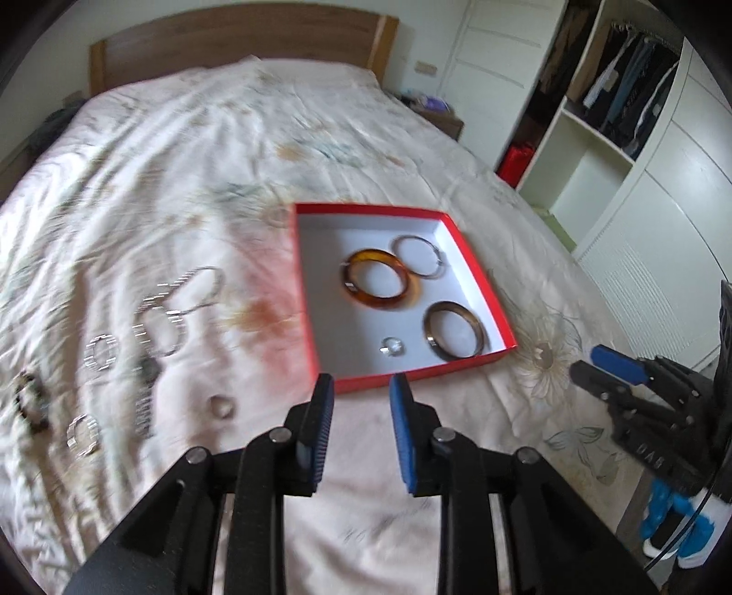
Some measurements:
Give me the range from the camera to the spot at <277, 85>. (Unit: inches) I'd estimate 31.9 in.
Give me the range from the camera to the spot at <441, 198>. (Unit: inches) I'd estimate 17.2 in.
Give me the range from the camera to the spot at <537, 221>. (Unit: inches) I'd estimate 18.8 in.
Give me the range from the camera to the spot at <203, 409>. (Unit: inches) I'd estimate 7.7 in.
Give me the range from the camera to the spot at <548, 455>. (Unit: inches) I'd estimate 8.9 in.
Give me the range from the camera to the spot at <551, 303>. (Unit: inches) I'd estimate 13.8 in.
